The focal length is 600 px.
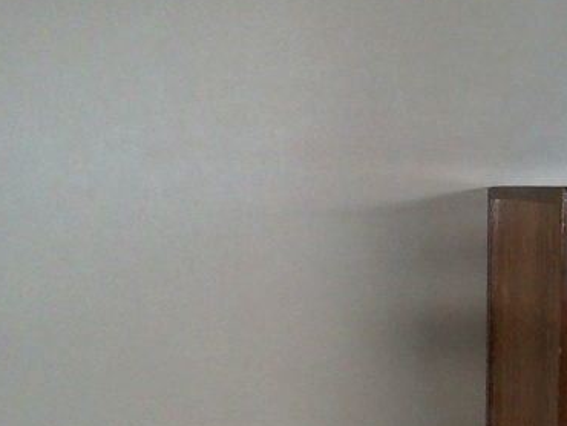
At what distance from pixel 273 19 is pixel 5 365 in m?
0.458

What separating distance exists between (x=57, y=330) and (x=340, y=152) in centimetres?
35.1

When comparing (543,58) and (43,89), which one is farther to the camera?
(43,89)

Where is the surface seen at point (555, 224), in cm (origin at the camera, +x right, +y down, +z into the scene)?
(19.2, 0.8, 40.1)

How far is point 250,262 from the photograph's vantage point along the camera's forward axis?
0.625m

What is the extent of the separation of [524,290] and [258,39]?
0.356 meters

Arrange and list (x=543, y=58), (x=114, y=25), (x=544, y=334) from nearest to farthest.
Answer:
(x=544, y=334) < (x=543, y=58) < (x=114, y=25)

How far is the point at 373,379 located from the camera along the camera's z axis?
2.021 feet

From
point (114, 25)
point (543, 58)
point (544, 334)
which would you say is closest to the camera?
point (544, 334)

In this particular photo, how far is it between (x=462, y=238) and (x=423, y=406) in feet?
0.609

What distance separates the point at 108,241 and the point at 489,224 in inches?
15.52

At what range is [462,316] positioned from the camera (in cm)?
60.4

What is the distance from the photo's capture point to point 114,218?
637 millimetres

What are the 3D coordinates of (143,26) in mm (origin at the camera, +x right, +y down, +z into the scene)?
(-137, -184, 626)

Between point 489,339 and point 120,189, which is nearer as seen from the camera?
point 489,339

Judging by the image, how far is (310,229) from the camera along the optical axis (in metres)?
0.617

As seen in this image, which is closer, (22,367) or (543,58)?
(543,58)

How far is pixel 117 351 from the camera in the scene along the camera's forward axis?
2.110ft

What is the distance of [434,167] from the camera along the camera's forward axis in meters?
0.601

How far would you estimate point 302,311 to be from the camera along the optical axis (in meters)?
0.621

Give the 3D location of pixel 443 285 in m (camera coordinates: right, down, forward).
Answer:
(0.168, 0.076, 0.604)

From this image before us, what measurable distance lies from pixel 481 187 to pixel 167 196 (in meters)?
0.323

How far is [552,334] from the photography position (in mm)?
405
